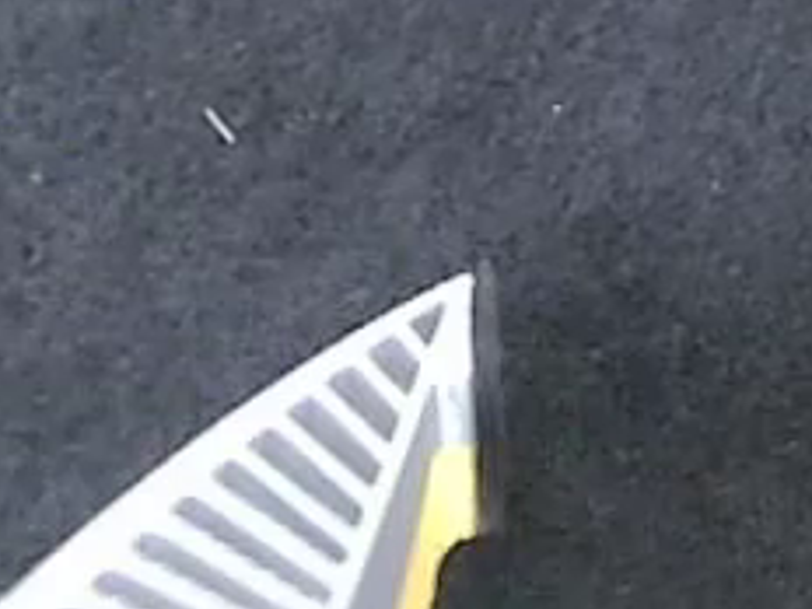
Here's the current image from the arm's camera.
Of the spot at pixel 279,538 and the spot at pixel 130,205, the spot at pixel 279,538 is higher.
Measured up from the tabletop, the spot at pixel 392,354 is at 0.020 metres.
